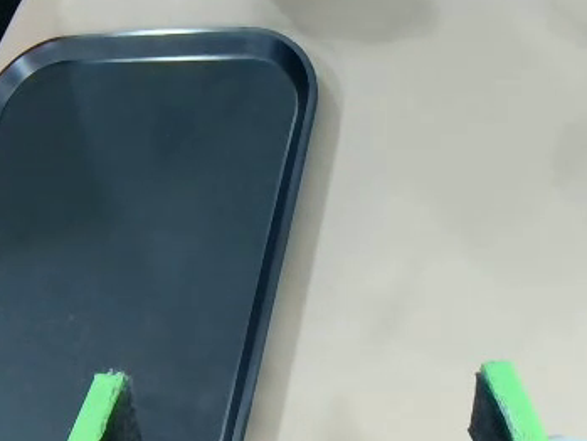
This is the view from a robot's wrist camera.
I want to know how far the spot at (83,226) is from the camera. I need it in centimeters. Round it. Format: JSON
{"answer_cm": 37}
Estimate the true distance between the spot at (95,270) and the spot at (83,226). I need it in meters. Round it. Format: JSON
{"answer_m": 0.03}
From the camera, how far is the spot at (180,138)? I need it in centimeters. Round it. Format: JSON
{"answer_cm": 38}
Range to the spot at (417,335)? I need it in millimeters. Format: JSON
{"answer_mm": 296}
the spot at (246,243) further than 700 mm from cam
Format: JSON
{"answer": false}
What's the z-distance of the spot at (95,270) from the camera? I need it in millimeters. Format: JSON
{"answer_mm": 354}
